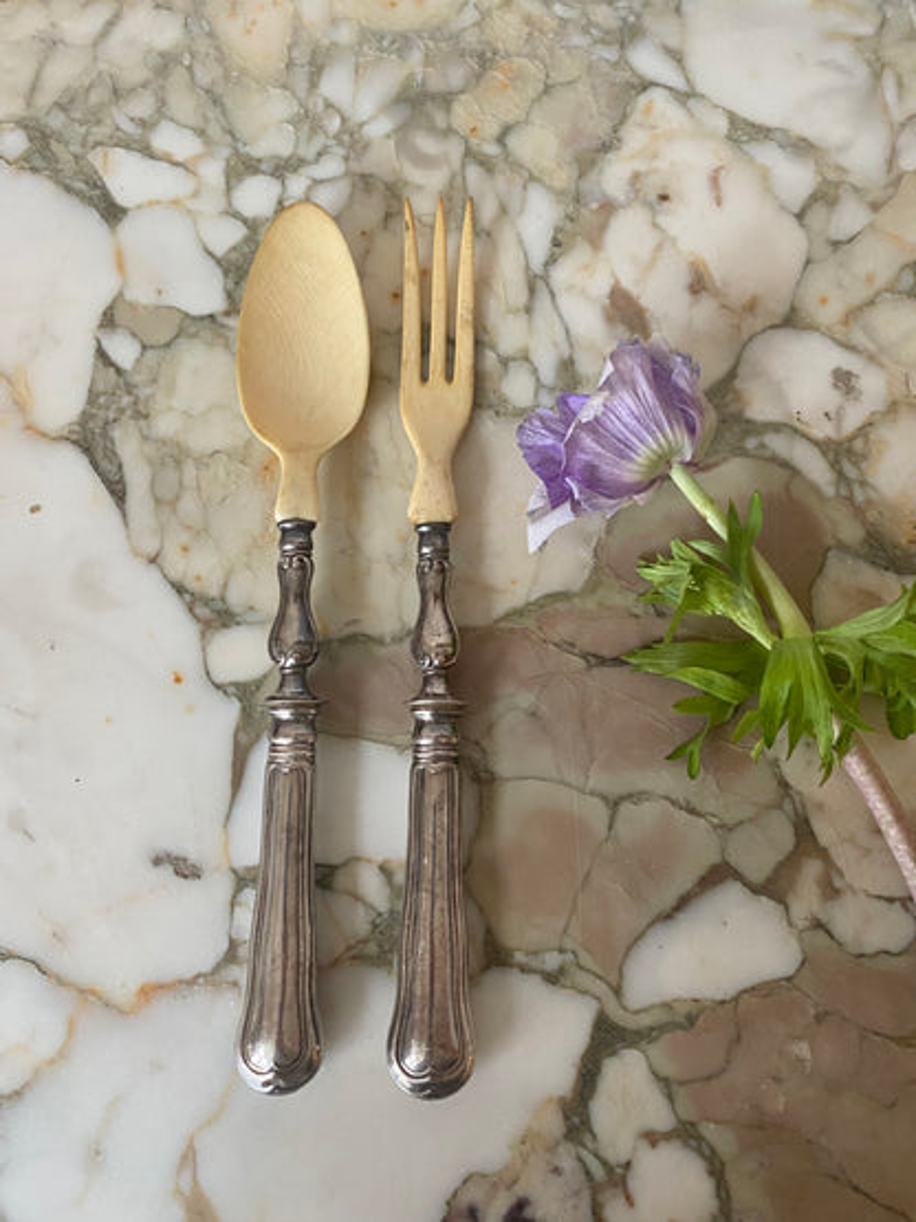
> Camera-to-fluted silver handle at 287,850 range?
~49.5 centimetres.
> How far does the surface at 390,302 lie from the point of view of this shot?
~55.4 centimetres.
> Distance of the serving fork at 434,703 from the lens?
~50.2 centimetres.
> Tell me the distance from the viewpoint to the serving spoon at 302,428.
~53.2 centimetres.
